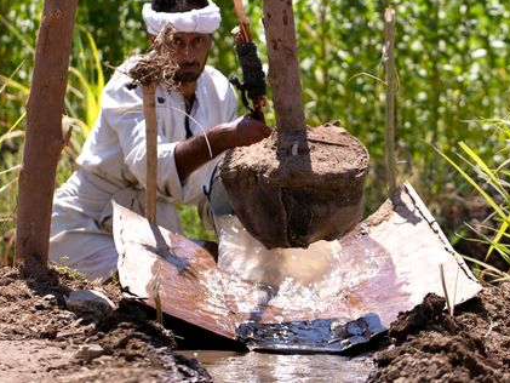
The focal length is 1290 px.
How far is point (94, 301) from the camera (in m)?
4.14
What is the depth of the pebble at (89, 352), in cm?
367.0
